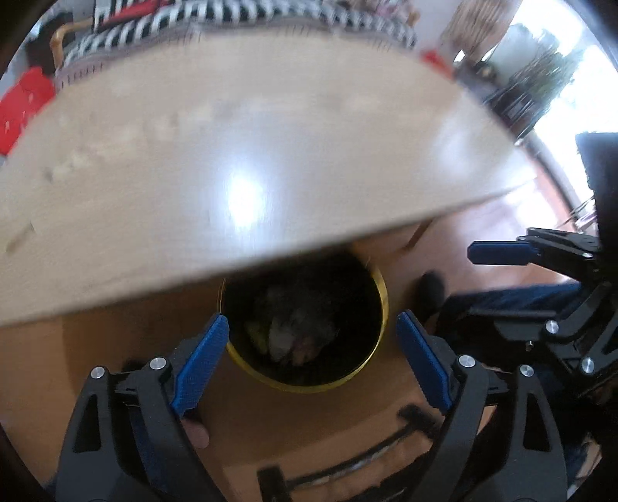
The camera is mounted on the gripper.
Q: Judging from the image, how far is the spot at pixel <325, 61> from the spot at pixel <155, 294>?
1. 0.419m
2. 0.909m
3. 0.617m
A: 1.
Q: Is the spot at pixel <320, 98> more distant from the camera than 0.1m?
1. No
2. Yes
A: 2.
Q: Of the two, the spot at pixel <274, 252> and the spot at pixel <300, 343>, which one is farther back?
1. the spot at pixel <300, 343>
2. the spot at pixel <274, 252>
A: 1.
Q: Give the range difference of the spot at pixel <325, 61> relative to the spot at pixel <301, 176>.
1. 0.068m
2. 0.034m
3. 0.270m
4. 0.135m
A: 4.
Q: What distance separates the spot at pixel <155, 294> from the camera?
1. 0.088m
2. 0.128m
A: 2.
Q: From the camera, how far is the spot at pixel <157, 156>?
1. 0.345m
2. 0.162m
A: 2.
